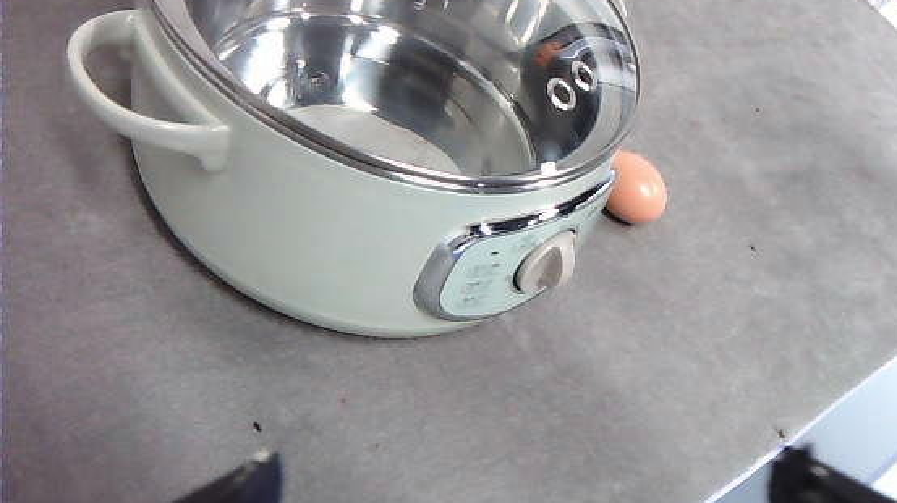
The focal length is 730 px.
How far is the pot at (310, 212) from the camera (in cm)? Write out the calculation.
True size: about 21.1 cm
Edge pixels: (127, 137), (624, 137)
Size in pixels = 624 - 127 = 497 px
Distance = focal length * true size / size in pixels = 730 * 21.1 / 497 = 31.0 cm
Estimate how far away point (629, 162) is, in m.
0.526
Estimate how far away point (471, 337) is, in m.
0.430
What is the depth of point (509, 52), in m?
0.441
